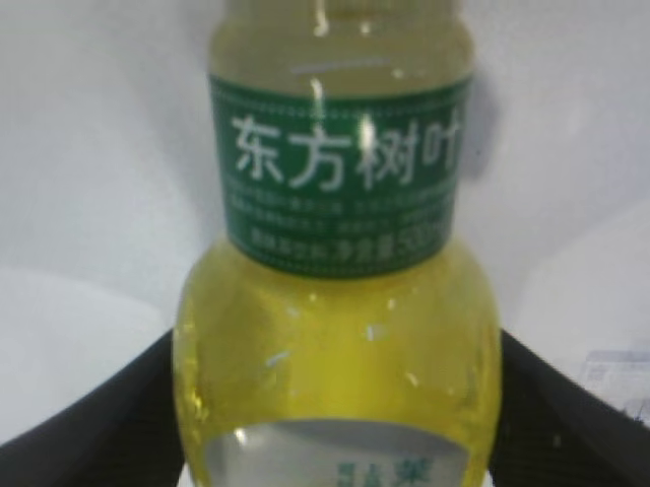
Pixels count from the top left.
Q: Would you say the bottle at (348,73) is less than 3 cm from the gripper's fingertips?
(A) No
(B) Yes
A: A
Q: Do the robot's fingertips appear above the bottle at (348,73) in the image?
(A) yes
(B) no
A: B
